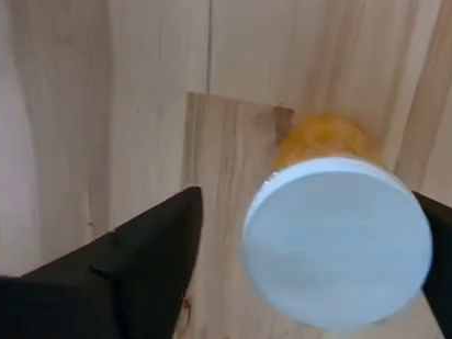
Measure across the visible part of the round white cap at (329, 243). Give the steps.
Physical size ≈ 4.2 cm
Edges: (243, 243), (431, 243)
Size in the image = 431 − 243 = 188 px
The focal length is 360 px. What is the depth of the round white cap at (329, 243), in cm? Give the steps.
Depth = focal length × physical size ÷ size in the image = 360 × 4.2 ÷ 188 = 8.0 cm
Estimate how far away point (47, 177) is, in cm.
16.1
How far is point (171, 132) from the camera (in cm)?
14.9
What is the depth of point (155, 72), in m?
0.142
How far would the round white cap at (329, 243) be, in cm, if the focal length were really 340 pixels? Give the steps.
Depth = focal length × physical size ÷ size in the image = 340 × 4.2 ÷ 188 = 7.6 cm
